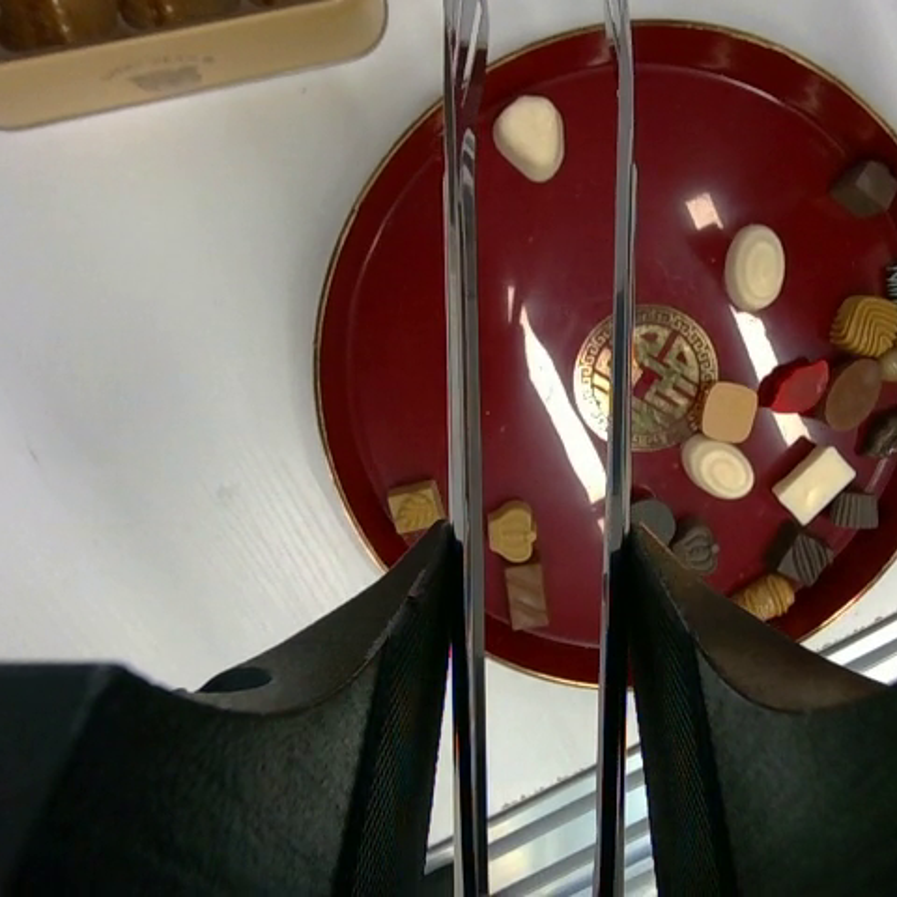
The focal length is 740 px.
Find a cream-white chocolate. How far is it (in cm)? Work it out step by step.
Position in the image: (825, 475)
Edge pixels: (786, 509), (842, 456)
Span in pixels = √((842 − 786)² + (509 − 456)²) = 77 px
Actual span ≈ 3.7 cm
Depth = focal length × actual span ÷ span in pixels = 740 × 3.7 ÷ 77 = 35.6 cm
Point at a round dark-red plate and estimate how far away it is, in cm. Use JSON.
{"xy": [746, 131], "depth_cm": 33.3}
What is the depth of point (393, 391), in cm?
34.0
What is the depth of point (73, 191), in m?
0.310
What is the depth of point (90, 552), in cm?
34.0
